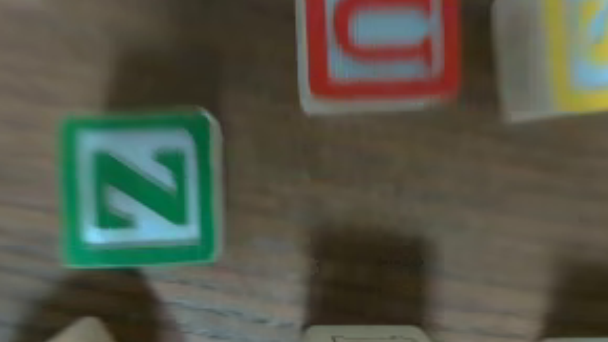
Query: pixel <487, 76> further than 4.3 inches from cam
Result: yes
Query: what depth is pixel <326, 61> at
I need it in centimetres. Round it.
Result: Approximately 13 centimetres.
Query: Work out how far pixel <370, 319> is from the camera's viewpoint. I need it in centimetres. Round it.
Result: Approximately 17 centimetres.
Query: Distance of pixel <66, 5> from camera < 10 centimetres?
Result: no
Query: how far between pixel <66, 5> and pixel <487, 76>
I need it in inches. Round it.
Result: About 4 inches, straight-line.
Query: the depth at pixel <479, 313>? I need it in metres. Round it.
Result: Its depth is about 0.17 metres.
